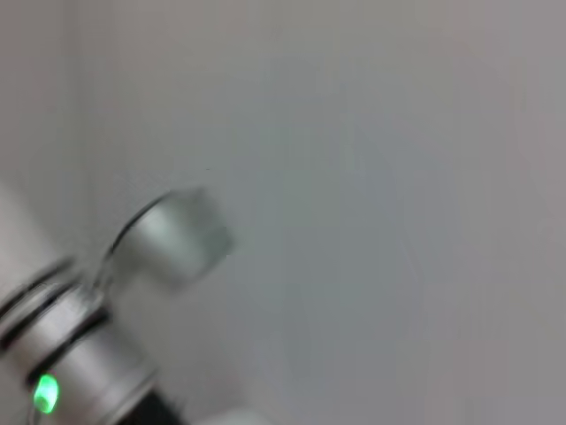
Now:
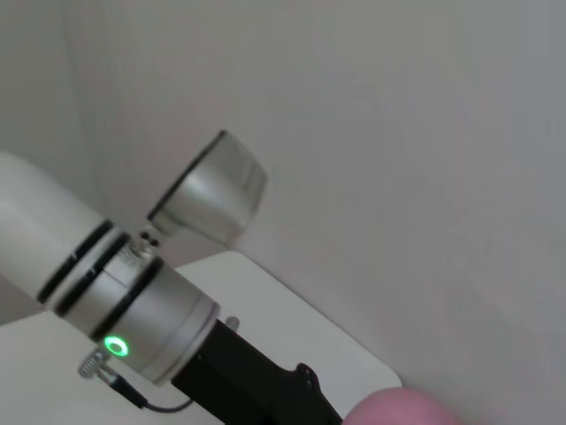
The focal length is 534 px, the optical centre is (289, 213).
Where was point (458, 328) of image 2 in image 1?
out of view
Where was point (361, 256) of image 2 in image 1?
[396, 374]
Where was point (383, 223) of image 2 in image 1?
[418, 338]
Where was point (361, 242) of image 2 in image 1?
[396, 359]
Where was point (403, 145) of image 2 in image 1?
[435, 258]
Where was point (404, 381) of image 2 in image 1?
out of view
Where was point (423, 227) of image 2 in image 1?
[461, 340]
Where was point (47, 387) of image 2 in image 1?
out of view
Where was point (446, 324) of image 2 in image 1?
out of view
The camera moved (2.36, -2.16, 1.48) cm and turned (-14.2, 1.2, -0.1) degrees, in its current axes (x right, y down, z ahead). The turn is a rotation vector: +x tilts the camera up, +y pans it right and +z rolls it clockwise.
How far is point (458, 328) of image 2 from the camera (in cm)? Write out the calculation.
Match in image 1: out of view, so can't triangulate
Estimated depth ≈ 50.4 cm
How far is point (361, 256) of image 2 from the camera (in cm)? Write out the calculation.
Match in image 1: (396, 374)
Lens distortion: small
Corrected for the turn = (396, 374) rotated by (14.2, -1.2, 0.1) degrees = (380, 237)
Parallax in x = 380 - 361 = 19 px
Pixels from centre = 380 - 289 = 91 px
Depth = (focal length × move right - pixels from centre × move ahead) / parallax = (534 × 2.36 - 91 × 1.48) / 19 = (1260.24 - 134.68) / 19 = 1125.56 / 19 = 59.2 cm
